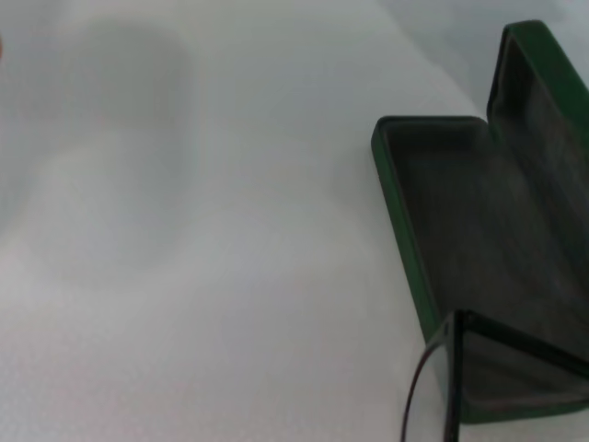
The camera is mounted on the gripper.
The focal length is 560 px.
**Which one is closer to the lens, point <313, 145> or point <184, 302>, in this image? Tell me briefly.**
Point <184, 302> sits closer.

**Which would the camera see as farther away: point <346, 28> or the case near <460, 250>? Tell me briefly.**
Point <346, 28> is further.

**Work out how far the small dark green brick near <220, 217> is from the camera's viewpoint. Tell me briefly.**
I can't find the small dark green brick in this picture.

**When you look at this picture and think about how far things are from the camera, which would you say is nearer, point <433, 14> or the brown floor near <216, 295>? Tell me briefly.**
I don't see a brown floor.

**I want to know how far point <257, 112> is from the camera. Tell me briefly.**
Looks like 315mm.

